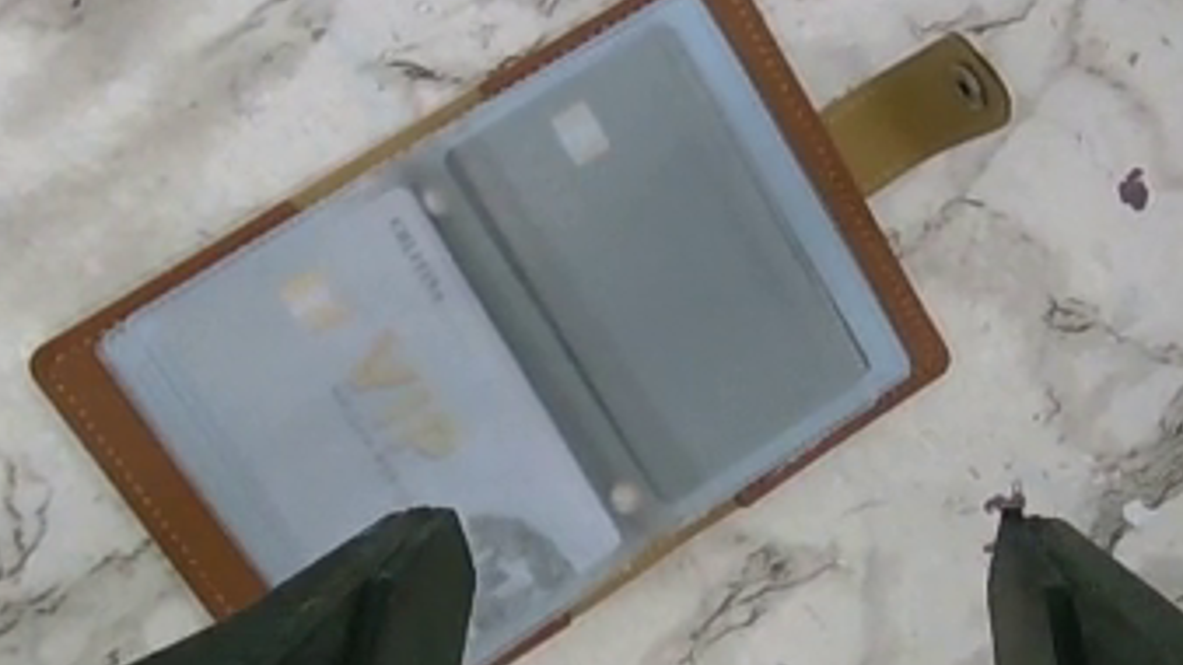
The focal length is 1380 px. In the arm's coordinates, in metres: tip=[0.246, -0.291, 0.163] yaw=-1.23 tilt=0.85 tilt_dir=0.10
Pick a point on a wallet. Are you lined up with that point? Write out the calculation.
Wallet: at (593, 302)
Where the gripper would land if it went straight down: (582, 430)
Offset right in the picture ~ 0.003 m
Offset up in the picture ~ 0.027 m
Picture right, in the arm's axes = (cos(yaw), sin(yaw)) = (cos(-1.23), sin(-1.23)) = (0.334, -0.942)
Picture up, in the arm's axes = (-sin(yaw), cos(yaw)) = (0.942, 0.334)
Move = offset right * picture right + offset up * picture up = 0.003 * (0.334, -0.942) + 0.027 * (0.942, 0.334) = (0.026, 0.006) m
Goal = tip + move = (0.246, -0.291) + (0.026, 0.006) = (0.272, -0.285) m
Distance to move = sqrt(0.026**2 + 0.006**2) = 0.027 m
Lined up (within 0.02 m)? 0.027 >= 0.02, so no
